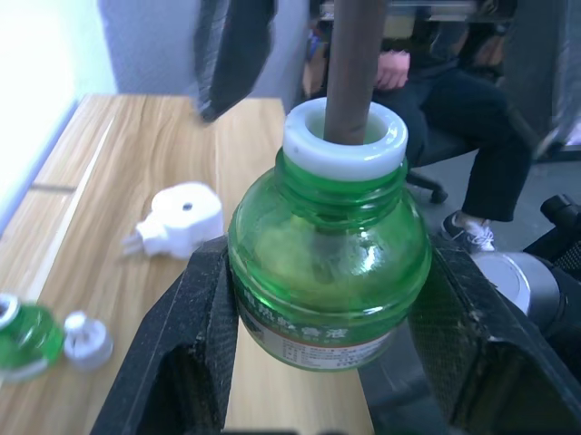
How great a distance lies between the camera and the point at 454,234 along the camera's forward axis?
1.18 m

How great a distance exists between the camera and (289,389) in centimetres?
24.9

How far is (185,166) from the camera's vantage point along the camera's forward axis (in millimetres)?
420

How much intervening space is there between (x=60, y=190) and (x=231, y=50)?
36.7 cm

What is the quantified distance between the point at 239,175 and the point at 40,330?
24.1cm

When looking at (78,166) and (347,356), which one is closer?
(347,356)

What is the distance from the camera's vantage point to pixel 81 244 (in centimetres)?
32.4

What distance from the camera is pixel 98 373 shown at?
0.809 ft

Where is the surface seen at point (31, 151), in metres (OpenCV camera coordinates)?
(-0.278, -0.068, 0.390)

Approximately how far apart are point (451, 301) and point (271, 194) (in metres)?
0.04

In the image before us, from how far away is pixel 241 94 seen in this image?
90 millimetres

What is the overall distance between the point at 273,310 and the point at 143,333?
0.90 inches

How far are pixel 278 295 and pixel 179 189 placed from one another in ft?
0.94

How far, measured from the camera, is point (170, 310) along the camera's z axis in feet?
0.21

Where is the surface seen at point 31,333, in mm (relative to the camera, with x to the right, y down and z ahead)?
(-168, 79, 235)

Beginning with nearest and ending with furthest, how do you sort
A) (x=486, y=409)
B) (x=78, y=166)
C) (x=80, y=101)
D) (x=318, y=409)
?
1. (x=486, y=409)
2. (x=318, y=409)
3. (x=78, y=166)
4. (x=80, y=101)

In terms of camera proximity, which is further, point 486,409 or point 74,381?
point 74,381

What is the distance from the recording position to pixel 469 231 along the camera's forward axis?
3.727 ft

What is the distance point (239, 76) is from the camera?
87 millimetres

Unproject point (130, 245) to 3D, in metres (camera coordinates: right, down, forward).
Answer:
(-0.143, 0.028, 0.328)

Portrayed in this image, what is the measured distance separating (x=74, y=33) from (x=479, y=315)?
25.02 inches

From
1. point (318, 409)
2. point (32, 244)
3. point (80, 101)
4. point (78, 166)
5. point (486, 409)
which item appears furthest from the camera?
point (80, 101)
